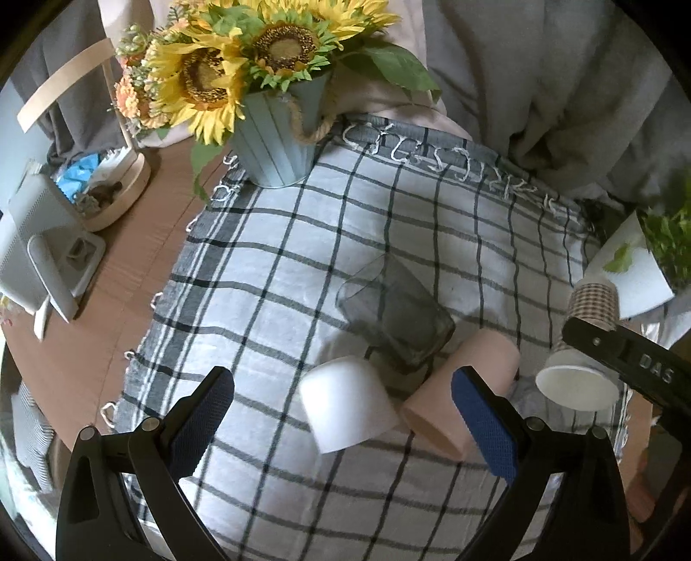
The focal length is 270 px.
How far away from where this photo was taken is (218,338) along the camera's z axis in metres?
0.25

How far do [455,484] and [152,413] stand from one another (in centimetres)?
32.1

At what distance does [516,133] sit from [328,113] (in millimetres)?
273

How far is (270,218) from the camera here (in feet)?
1.02

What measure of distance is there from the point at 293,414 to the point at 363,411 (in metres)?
0.09

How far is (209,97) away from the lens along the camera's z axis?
0.14 metres

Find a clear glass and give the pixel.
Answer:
[395, 312]

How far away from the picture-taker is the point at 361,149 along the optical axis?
0.37 metres

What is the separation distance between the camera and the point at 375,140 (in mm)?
356

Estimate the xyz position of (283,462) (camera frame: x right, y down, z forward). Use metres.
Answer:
(-0.054, 0.155, 0.204)

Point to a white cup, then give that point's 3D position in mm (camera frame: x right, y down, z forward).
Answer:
(345, 403), at (2, 77, 174)

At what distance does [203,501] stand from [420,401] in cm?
23.6

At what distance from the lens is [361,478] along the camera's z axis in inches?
7.90

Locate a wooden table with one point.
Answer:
[99, 311]

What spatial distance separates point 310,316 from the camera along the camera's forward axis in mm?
262

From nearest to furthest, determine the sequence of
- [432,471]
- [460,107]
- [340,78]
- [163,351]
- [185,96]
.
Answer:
[185,96]
[432,471]
[163,351]
[340,78]
[460,107]

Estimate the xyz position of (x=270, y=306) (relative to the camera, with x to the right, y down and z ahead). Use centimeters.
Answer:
(-7.3, 1.3, 26.5)

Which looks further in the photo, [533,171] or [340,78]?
[533,171]

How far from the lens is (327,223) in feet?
1.01

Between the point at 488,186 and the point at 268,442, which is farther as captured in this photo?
the point at 488,186

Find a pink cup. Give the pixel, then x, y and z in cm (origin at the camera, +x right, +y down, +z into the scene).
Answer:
[441,399], at (7.3, 7.9, 17.5)
